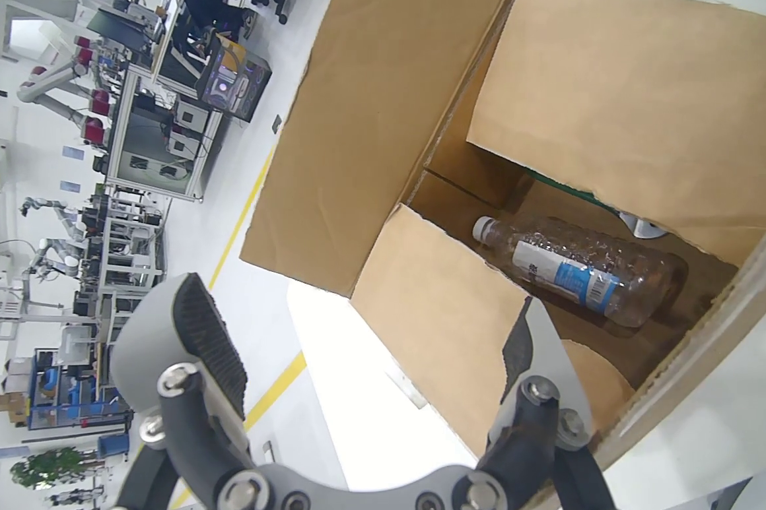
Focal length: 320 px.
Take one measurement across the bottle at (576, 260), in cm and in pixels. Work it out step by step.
True span ~ 6.4 cm
Opposite edges: (564, 297), (586, 230)
Span in pixels = sqrt((586 - 564)**2 + (297 - 230)**2) = 71 px
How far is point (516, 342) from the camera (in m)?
0.108
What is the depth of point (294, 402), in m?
1.736
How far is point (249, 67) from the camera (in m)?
2.362
